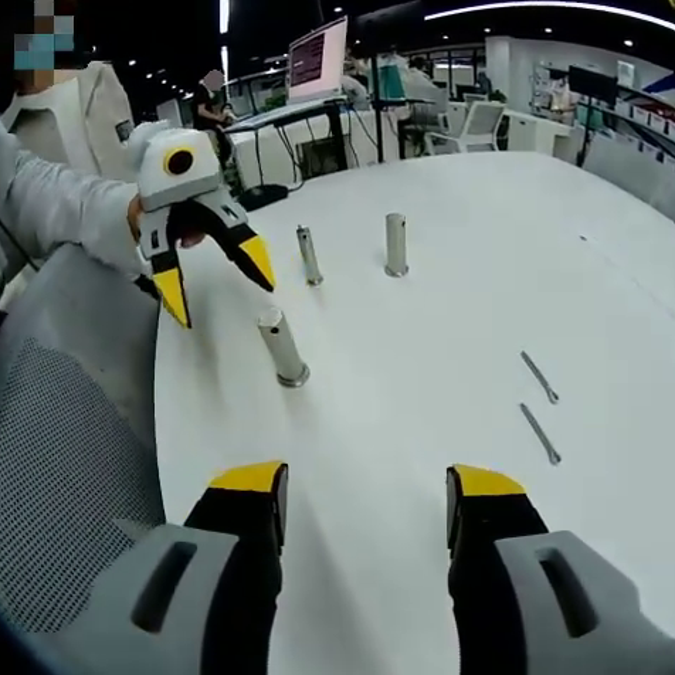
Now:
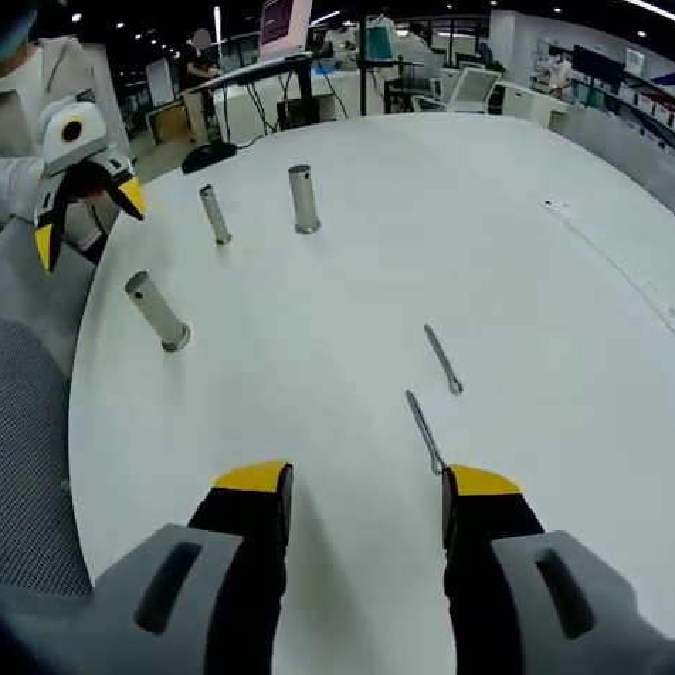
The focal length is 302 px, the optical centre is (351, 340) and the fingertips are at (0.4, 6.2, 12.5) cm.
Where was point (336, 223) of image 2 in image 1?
[419, 262]
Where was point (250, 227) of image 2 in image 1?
[337, 268]
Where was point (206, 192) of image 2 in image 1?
[303, 234]
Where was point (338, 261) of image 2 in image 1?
[428, 300]
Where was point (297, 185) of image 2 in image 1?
[392, 231]
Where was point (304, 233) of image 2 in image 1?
[394, 276]
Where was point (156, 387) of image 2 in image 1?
[282, 423]
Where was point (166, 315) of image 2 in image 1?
[291, 351]
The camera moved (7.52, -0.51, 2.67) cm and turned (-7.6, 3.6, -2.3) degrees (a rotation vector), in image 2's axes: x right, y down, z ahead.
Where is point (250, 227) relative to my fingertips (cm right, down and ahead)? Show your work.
In image 1: (337, 268)
Lens distortion: too large to triangulate
Depth ≈ 29.0 cm
Right of the camera ≈ -10.7 cm
Down from the camera ≈ -11.9 cm
Offset = (right, down, depth) − fingertips = (-10.7, -11.9, 29.0) − (0.4, 6.2, 12.5) = (-11.1, -18.1, 16.5) cm
Would the fingertips close on that exact spot? no
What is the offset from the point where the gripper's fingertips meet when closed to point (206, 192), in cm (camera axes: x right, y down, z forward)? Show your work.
In image 1: (303, 234)
Lens distortion: too large to triangulate
Depth ≈ 23.3 cm
Right of the camera ≈ -13.5 cm
Down from the camera ≈ -13.8 cm
Offset = (right, down, depth) − fingertips = (-13.5, -13.8, 23.3) − (0.4, 6.2, 12.5) = (-13.9, -20.0, 10.8) cm
Would the fingertips close on that exact spot? no
